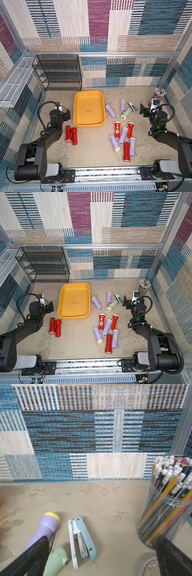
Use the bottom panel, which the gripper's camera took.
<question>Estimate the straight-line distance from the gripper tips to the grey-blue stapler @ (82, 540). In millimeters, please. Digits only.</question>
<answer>181</answer>
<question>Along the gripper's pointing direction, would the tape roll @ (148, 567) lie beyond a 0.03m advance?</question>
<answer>yes</answer>
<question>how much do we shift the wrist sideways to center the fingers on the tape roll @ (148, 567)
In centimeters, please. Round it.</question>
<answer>9 right</answer>
